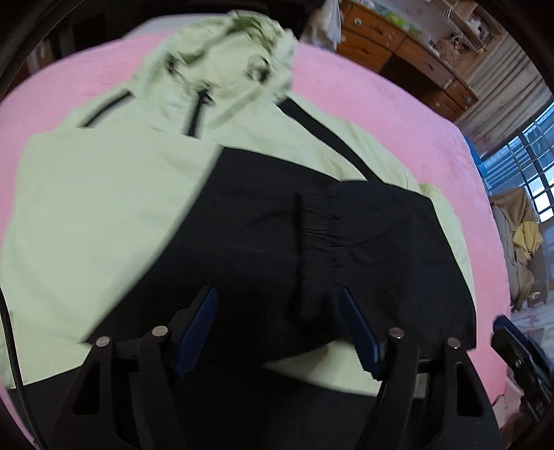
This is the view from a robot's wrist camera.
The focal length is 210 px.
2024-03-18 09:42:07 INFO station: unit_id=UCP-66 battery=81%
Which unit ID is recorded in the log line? UCP-66
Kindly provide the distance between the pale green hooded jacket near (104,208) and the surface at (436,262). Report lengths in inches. Roughly 11.7 inches in a straight line.
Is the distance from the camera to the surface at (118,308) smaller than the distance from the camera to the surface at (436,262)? Yes.
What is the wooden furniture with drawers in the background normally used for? It is normally used for storing clothes and other belongings.
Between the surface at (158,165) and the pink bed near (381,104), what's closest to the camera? The surface at (158,165).
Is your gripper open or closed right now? It's open.
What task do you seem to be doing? I seem to be folding a hooded jacket laid out on a pink surface.
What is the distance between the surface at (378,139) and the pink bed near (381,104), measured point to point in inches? Approximately 4.7 inches.
